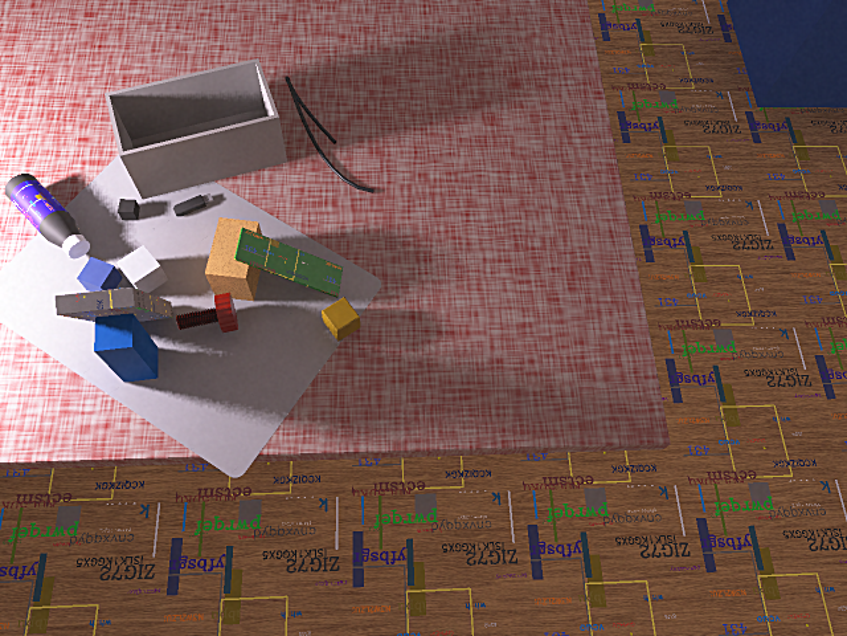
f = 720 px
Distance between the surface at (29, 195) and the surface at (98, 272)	14.6 cm
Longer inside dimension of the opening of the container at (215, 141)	19.4 cm
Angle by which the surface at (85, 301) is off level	21 degrees
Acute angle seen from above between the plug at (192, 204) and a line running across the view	29 degrees
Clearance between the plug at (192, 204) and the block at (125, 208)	4.6 cm
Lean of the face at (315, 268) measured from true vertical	59 degrees
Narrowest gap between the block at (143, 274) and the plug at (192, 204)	7.0 cm
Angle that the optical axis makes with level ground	65 degrees
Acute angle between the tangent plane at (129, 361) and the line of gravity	0 degrees
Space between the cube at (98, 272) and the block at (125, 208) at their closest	7.7 cm
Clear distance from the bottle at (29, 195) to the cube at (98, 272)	2.7 cm
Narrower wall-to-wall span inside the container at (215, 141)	9.4 cm
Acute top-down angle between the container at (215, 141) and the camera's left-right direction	20 degrees
